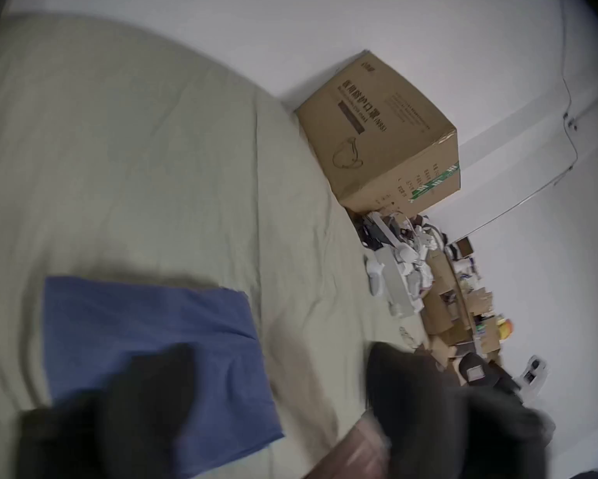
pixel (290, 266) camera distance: 0.394 metres
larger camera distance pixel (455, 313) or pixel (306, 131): pixel (455, 313)
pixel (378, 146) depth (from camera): 0.715 metres
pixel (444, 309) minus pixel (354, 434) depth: 1.020 metres
